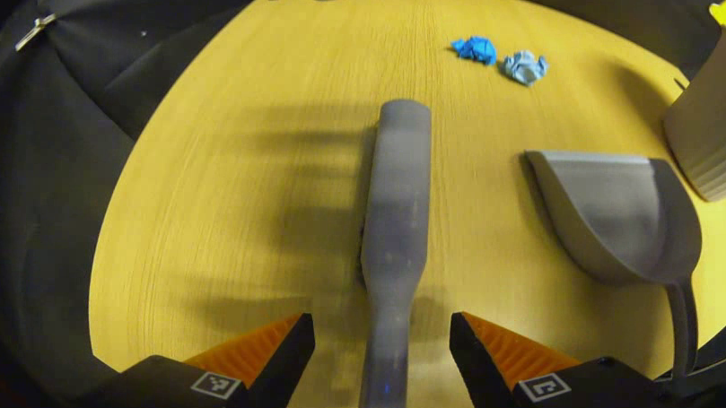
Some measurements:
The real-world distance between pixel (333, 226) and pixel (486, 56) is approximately 0.271 metres.
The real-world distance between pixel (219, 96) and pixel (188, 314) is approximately 0.236 metres.
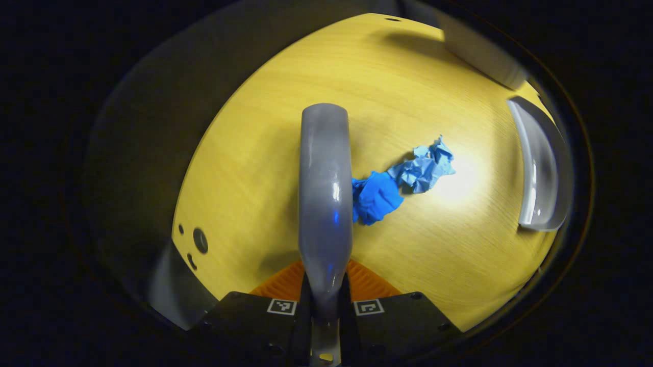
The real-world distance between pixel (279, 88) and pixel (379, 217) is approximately 0.235 metres.
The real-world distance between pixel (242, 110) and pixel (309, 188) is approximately 0.216 metres.
